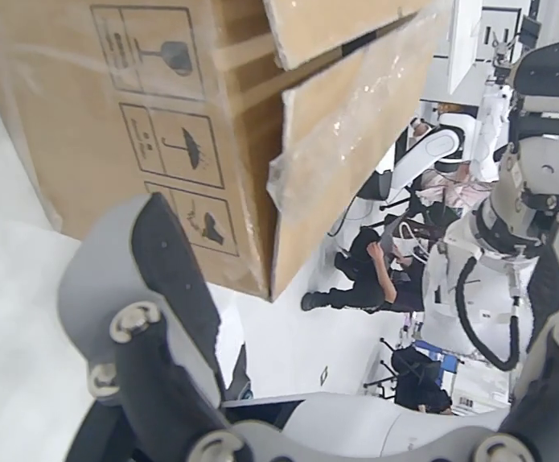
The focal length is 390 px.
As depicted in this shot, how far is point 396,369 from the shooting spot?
403.9 centimetres

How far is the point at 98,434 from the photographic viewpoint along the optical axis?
8.5cm

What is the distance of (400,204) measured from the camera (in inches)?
117.78

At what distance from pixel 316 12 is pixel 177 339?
0.412ft

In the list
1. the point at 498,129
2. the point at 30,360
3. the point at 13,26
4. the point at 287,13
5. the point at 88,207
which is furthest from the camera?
the point at 498,129

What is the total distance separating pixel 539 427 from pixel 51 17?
0.21 m

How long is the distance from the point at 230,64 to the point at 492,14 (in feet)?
10.27

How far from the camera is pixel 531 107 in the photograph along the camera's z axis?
250 mm

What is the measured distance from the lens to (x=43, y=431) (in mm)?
311

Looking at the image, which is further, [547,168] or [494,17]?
[494,17]

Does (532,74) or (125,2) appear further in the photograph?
(532,74)

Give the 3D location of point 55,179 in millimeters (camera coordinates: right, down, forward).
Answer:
(-122, -29, 234)

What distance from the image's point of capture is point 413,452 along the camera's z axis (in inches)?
2.35

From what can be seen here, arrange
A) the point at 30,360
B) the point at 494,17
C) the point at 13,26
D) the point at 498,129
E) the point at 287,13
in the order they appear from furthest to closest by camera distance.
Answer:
1. the point at 494,17
2. the point at 498,129
3. the point at 30,360
4. the point at 13,26
5. the point at 287,13

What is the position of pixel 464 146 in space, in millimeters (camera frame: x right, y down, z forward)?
(977, -452, 1894)

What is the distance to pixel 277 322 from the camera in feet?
7.17

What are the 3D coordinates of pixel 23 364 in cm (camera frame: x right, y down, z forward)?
(-16.6, 8.7, 28.7)

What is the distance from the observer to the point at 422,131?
246.1 centimetres

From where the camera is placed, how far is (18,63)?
0.634ft

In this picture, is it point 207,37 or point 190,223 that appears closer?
point 207,37

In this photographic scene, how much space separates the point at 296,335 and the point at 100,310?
96.12 inches

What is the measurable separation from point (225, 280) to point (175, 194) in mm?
51

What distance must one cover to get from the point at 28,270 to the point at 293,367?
241.4 centimetres
